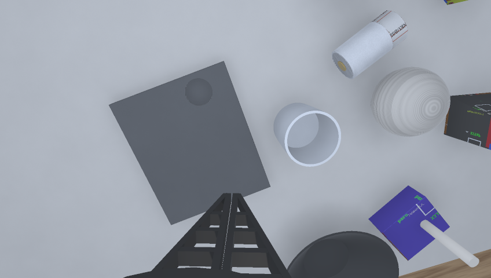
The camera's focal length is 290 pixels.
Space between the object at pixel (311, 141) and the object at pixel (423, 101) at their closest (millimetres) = 45
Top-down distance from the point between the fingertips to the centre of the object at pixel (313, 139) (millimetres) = 79
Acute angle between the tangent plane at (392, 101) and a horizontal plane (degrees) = 61
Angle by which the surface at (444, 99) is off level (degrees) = 25
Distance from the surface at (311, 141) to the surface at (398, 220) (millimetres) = 135
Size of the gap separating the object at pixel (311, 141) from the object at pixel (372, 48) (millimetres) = 44
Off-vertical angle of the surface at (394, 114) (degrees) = 36
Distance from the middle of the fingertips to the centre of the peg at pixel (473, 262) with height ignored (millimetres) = 248
